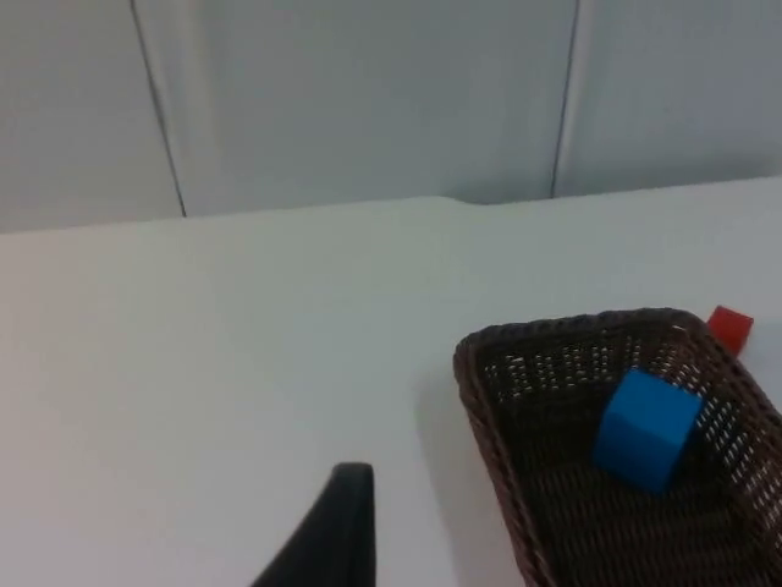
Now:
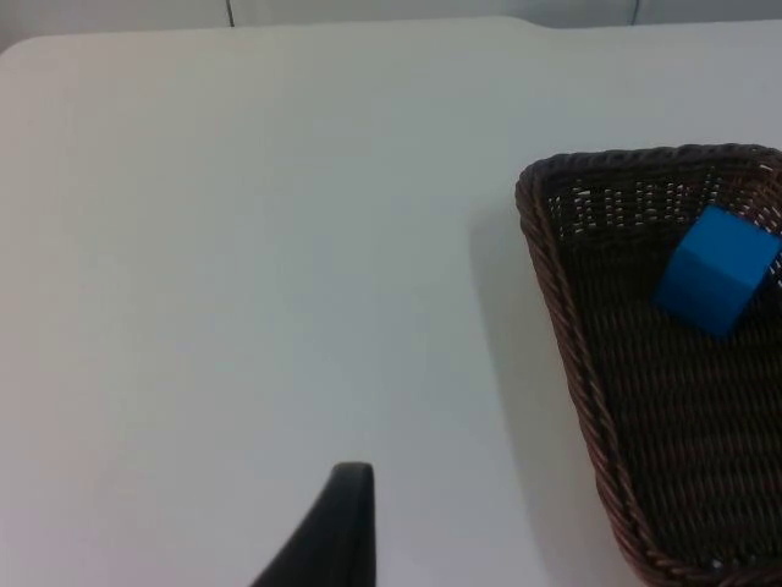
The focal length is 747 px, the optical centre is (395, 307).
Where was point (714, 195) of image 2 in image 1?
[636, 355]
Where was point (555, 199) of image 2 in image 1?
[491, 368]
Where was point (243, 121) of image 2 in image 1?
[194, 305]
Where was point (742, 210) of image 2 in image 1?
[664, 368]
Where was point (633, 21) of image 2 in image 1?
[552, 193]
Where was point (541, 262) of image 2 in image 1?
[481, 431]
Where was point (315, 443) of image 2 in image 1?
out of view
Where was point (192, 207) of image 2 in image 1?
[143, 393]
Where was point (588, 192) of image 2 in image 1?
[521, 359]
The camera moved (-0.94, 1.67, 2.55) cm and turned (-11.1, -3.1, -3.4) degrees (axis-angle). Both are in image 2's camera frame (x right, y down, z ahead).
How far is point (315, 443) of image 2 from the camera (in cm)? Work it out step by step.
Match in image 1: out of view, so can't triangulate
Depth ≈ 43.9 cm
